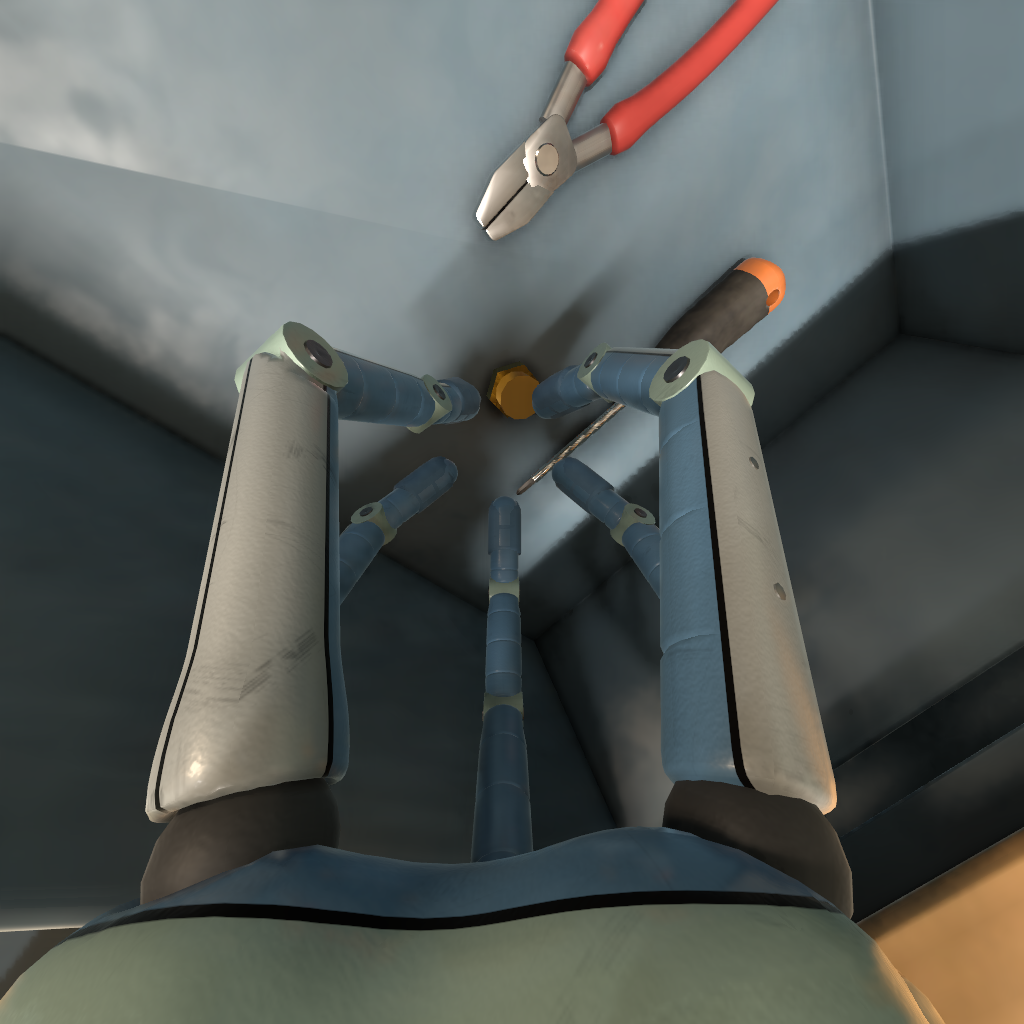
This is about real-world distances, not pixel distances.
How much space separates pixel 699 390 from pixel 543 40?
0.685 ft

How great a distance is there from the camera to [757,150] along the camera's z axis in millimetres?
222

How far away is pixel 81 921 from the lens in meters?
0.086

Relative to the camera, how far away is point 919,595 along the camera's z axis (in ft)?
0.770

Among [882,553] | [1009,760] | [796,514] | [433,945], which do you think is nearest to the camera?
[433,945]

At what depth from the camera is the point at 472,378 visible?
24.1 cm

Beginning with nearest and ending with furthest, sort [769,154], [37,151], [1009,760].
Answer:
[1009,760] < [37,151] < [769,154]

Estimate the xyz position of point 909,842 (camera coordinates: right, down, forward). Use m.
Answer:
(0.128, 0.106, 0.132)

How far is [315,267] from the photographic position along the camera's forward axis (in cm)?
19.2

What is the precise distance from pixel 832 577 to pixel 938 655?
0.062 meters

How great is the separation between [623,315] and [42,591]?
0.280 metres

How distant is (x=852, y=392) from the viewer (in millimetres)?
324

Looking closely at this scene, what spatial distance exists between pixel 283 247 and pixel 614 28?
0.166m

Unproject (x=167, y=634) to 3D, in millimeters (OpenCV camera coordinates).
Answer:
(-115, 41, 137)

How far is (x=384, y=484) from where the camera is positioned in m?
0.260

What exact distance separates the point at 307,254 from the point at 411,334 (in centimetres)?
5.6

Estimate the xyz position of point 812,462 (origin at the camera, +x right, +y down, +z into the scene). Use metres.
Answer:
(0.230, -0.038, 0.314)

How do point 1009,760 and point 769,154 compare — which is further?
point 769,154

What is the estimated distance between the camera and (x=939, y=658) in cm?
21.6

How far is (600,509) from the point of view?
0.159 metres

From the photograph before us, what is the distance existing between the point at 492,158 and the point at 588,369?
14.4 cm

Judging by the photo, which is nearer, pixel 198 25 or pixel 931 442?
pixel 198 25

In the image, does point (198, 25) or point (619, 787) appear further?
point (619, 787)
